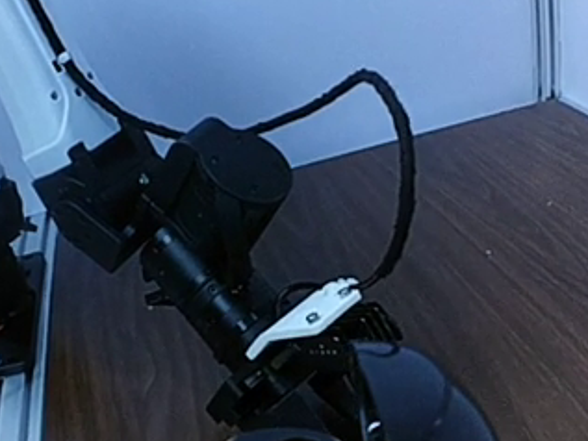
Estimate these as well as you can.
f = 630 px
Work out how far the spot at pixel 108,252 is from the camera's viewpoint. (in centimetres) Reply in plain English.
The spot at pixel 108,252 appears at a camera distance of 38.8 cm.
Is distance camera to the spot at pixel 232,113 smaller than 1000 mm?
Yes.
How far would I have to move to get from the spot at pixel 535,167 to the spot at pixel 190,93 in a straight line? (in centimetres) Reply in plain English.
The direct distance between the spot at pixel 535,167 and the spot at pixel 190,93 works out to 42.2 cm.
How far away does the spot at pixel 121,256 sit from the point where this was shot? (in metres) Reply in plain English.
From where the picture was taken, the spot at pixel 121,256 is about 0.390 m away.
